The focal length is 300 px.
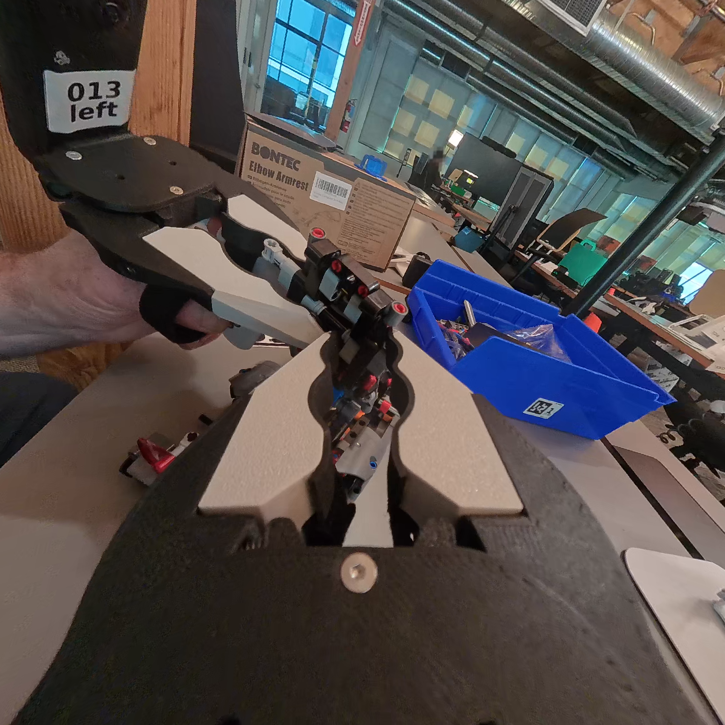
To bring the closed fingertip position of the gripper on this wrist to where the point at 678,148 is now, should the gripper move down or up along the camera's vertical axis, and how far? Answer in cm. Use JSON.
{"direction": "up", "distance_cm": 345.3}

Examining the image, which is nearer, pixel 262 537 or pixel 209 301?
pixel 262 537

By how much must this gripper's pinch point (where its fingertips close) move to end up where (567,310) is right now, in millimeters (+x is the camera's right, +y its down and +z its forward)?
(613, -142, 758)

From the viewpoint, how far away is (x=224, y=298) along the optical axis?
13.9 centimetres

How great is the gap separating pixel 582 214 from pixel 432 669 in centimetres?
344.7

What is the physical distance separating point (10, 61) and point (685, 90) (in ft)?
19.60

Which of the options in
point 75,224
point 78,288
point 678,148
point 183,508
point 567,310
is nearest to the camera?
point 183,508

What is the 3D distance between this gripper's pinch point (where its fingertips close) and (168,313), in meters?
0.10

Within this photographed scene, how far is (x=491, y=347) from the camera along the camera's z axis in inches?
11.85

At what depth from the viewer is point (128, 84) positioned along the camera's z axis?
5.66 inches

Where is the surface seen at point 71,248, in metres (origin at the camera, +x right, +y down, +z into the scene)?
(-0.157, -0.062, 0.164)

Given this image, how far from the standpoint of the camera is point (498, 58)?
4.86m

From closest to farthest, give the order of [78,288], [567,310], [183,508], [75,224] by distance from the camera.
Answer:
[183,508] → [75,224] → [78,288] → [567,310]

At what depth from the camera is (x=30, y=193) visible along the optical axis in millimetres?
391

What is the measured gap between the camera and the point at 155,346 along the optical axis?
10.21 inches

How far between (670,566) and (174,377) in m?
0.48

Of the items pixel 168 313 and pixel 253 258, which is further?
pixel 253 258

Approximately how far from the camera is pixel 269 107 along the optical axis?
4.67 meters

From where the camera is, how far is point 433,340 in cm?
37.1

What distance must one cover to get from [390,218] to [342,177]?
10.8 cm

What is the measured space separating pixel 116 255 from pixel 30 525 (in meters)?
0.14

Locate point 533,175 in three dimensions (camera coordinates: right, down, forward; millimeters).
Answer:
(765, -834, 1358)

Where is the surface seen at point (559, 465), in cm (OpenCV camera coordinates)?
(22.8, 12.0, 35.3)

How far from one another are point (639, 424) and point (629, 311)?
1541 mm

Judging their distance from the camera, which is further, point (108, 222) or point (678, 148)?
point (678, 148)

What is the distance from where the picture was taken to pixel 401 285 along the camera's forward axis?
595mm

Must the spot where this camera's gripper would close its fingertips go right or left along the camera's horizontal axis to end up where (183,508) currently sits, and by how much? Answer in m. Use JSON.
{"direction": "left", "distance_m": 0.037}
